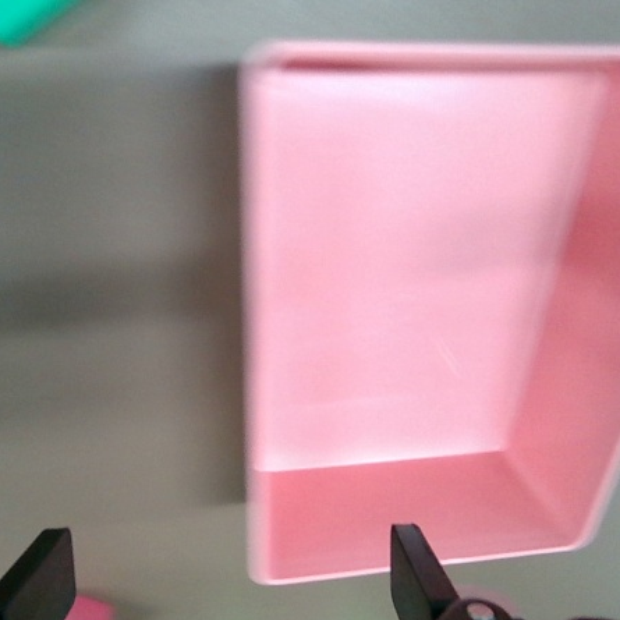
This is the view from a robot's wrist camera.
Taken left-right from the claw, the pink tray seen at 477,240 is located 6 inches to the right.
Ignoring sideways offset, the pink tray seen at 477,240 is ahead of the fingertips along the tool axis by 9 inches.
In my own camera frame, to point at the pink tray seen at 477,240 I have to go up.
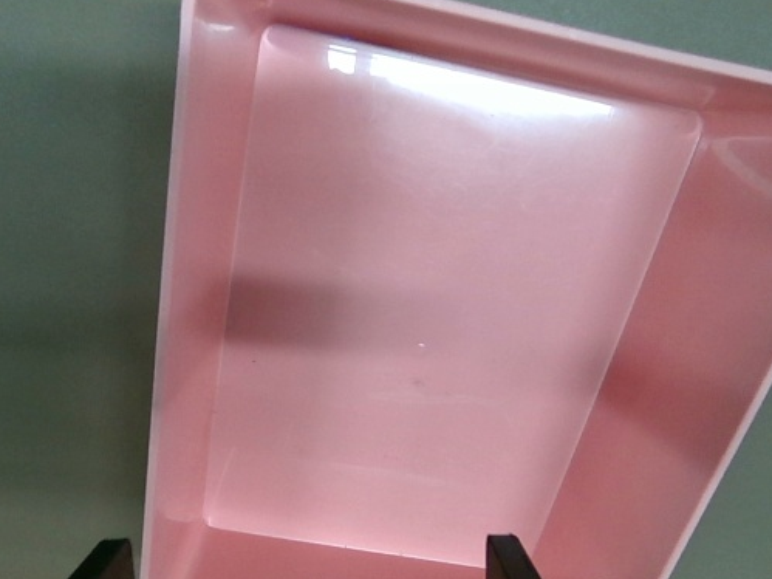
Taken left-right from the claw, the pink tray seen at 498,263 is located 4 inches to the right.
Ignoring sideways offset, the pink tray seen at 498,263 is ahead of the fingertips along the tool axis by 6 inches.
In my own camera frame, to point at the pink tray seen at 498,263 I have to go up.
